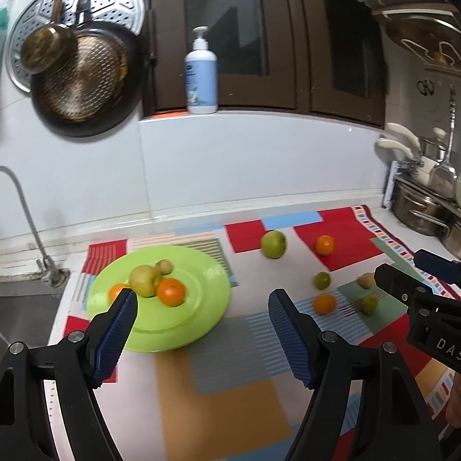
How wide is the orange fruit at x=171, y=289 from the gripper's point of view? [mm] 41 mm
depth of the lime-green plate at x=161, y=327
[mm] 283 mm
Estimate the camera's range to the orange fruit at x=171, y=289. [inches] 11.9 in
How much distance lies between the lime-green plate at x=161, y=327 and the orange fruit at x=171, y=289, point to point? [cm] 5.5 cm
